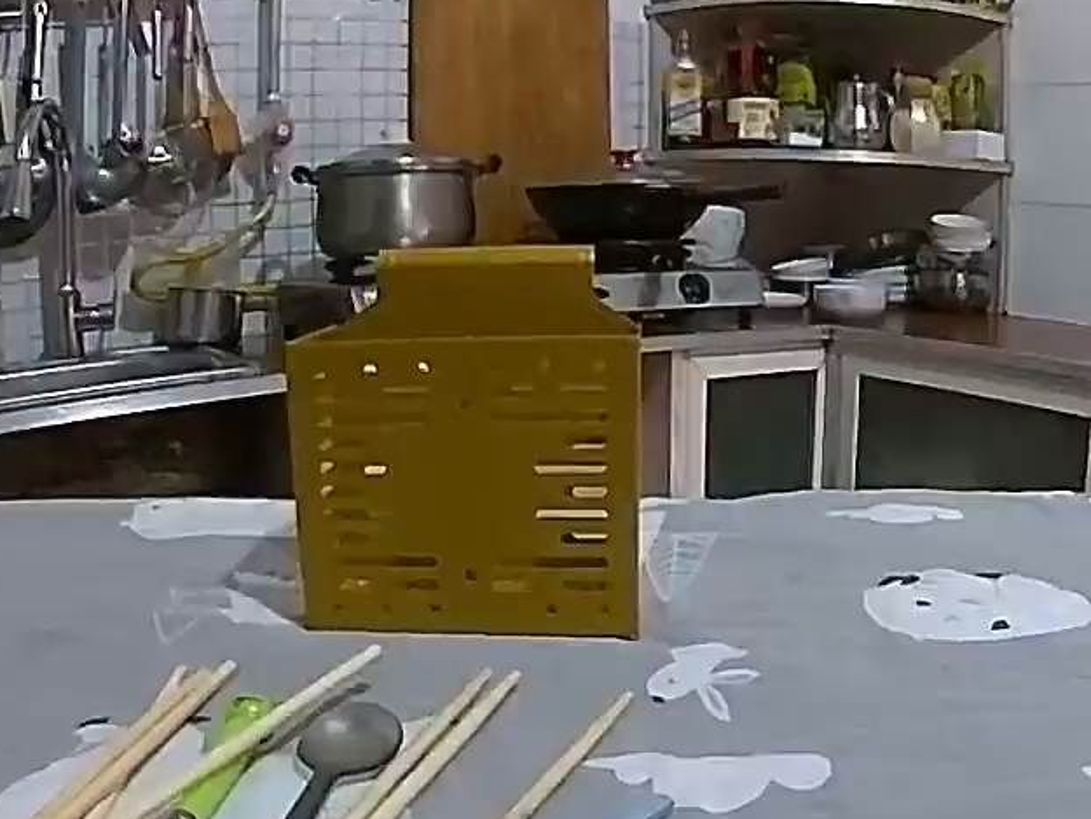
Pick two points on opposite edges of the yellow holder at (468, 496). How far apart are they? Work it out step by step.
Real span ≈ 15.1 cm
Edges: (288, 440), (638, 440)
Span in pixels = 638 - 288 = 350 px
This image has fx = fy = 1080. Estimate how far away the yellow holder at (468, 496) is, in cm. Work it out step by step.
Distance from the camera = focal length * real span / span in pixels = 1080 * 15.1 / 350 = 46.6 cm
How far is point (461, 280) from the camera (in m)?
0.493
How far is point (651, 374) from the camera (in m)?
1.613
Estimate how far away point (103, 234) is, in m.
1.493
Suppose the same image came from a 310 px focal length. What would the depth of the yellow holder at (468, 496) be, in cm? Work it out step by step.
Distance from the camera = focal length * real span / span in pixels = 310 * 15.1 / 350 = 13.4 cm
